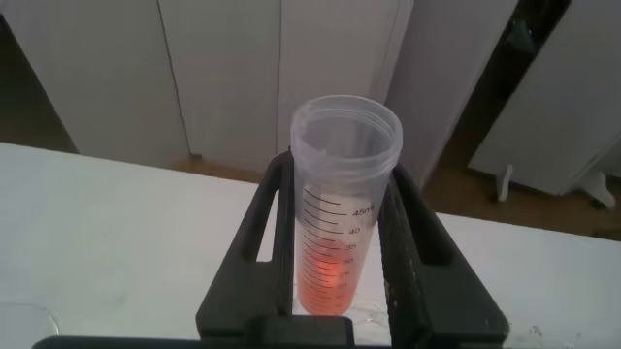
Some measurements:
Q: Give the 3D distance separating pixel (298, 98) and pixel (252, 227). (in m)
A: 0.965m.
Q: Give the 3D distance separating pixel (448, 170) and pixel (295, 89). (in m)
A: 0.883m.
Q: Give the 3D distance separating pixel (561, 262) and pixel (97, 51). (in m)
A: 1.243m.
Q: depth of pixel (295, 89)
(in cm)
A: 101.3cm.
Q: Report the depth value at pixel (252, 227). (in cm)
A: 9.1cm.
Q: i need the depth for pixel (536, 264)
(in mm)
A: 355mm.
